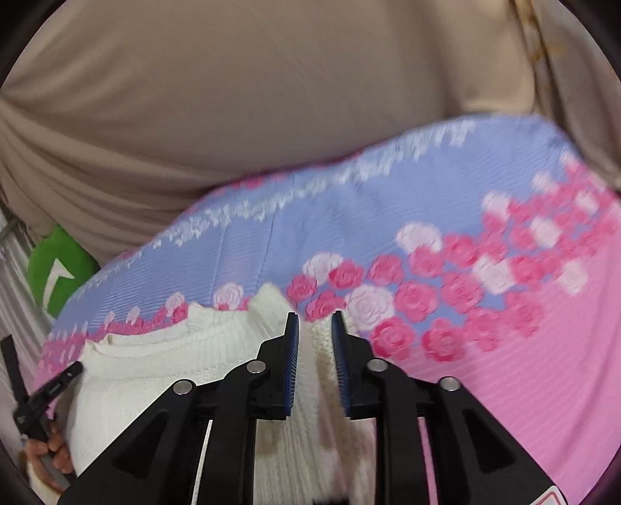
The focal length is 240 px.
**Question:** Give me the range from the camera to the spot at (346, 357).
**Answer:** The range from the camera to the spot at (346, 357) is 9.0 cm.

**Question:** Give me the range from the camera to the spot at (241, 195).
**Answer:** The range from the camera to the spot at (241, 195) is 41.3 cm.

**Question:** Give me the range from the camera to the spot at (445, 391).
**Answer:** The range from the camera to the spot at (445, 391) is 6.4 cm.

